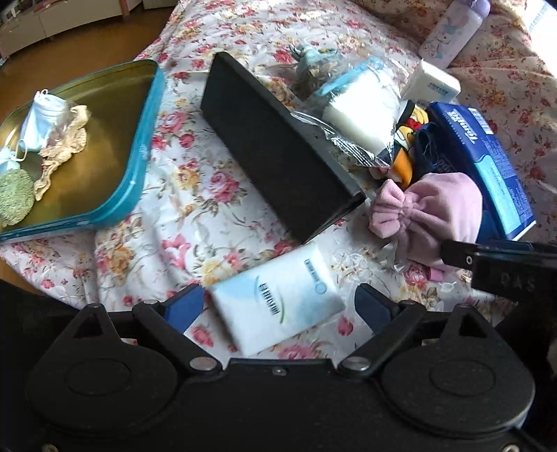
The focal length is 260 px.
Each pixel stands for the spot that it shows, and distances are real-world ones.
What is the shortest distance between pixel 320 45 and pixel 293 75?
0.357ft

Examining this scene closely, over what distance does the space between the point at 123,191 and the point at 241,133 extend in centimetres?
10.5

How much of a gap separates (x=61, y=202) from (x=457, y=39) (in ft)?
2.049

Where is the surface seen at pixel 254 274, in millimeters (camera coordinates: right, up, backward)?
(-17, -31, -163)

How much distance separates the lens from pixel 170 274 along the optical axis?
0.181m

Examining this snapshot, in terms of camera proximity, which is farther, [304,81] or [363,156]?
[304,81]

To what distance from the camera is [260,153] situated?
0.191 metres

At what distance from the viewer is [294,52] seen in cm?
24.1

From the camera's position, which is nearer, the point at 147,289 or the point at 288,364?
the point at 288,364

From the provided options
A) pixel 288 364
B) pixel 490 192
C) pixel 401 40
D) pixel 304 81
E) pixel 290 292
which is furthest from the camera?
pixel 401 40

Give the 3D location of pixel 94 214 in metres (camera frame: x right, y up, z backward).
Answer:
(-0.144, 0.010, -0.162)

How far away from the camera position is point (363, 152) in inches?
6.97

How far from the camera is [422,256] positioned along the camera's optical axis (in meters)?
0.186

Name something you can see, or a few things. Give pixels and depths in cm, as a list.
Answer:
- white tissue pack [278, 306]: 15.8 cm
- black case [278, 156]: 17.8 cm
- pink pouch [432, 216]: 17.2 cm
- bagged cotton roll [362, 115]: 17.3 cm
- teal tin tray [146, 138]: 20.3 cm

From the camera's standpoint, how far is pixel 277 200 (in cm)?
19.9

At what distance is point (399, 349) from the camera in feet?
0.223

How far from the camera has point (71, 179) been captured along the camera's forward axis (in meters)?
0.209

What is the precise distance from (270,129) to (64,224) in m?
0.188
